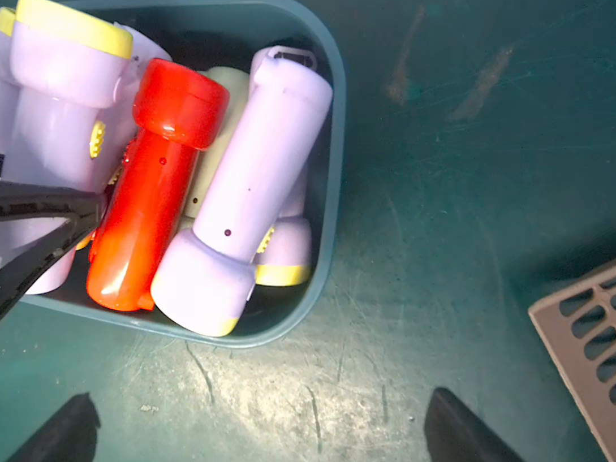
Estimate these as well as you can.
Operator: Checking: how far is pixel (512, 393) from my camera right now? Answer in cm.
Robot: 23.4
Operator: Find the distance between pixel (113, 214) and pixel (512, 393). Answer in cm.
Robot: 23.3
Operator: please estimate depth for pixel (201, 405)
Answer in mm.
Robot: 255
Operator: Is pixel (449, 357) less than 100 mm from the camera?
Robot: No
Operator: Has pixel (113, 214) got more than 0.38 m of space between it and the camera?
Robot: No
